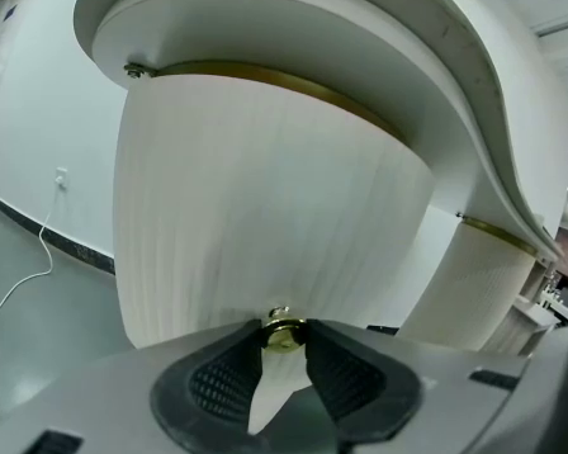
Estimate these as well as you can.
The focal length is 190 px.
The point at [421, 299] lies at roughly 22.6 inches from the camera.
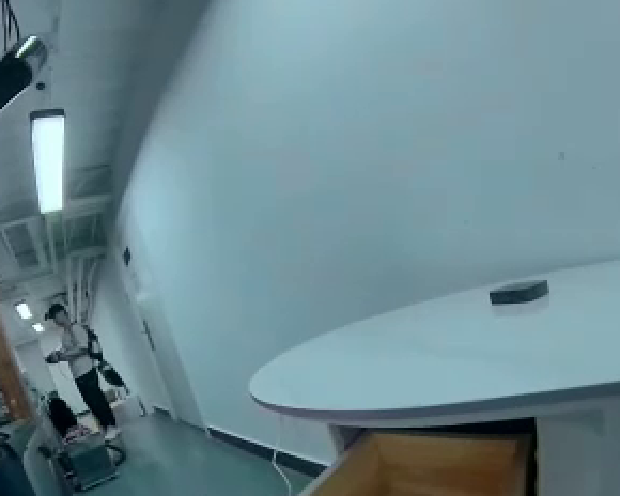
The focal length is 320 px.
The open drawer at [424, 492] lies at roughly 14.3 inches from the camera.
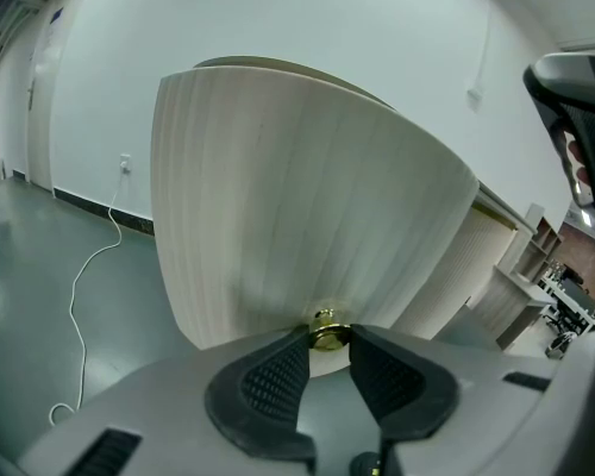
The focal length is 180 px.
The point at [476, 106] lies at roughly 20.7 inches from the camera.
